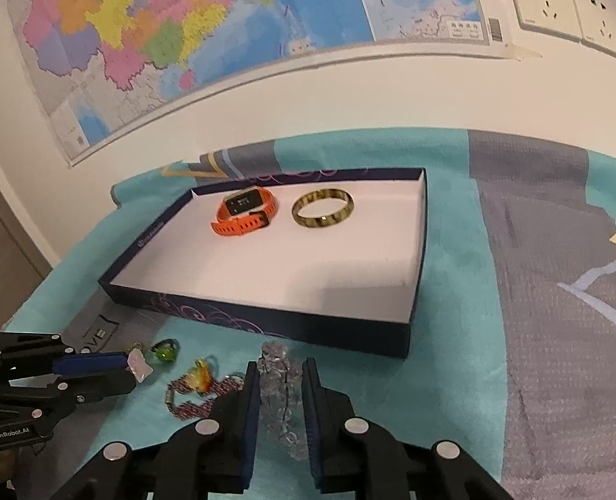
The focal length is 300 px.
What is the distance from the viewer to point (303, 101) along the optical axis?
363 mm

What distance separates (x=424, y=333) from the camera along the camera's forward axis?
16.6cm

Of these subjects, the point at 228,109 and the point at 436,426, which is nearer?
the point at 436,426

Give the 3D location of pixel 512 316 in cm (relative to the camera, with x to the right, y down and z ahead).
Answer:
(13.1, 3.6, 15.6)

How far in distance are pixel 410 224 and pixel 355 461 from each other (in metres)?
0.218

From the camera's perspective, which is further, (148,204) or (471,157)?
(148,204)

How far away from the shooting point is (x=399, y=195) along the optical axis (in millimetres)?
287

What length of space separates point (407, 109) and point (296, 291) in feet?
0.864

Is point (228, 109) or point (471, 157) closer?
point (471, 157)

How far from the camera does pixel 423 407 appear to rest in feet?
0.427

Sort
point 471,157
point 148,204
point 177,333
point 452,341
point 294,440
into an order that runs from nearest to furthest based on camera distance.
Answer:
point 294,440 < point 452,341 < point 177,333 < point 471,157 < point 148,204

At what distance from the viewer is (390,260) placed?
222 millimetres

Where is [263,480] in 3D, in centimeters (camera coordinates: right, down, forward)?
(-2.0, 11.4, 11.6)

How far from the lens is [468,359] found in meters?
0.144

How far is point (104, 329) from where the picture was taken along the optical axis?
0.794 ft

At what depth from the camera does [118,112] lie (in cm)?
45.6

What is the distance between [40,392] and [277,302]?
0.570ft

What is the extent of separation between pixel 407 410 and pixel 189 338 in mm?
162

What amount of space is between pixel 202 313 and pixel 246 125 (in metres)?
0.312

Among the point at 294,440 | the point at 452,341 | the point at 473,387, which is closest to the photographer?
the point at 294,440

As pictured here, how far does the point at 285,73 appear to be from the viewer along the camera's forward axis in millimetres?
344

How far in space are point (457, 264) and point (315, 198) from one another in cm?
16.7

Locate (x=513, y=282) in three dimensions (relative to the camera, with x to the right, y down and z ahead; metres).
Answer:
(0.145, 0.016, 0.175)
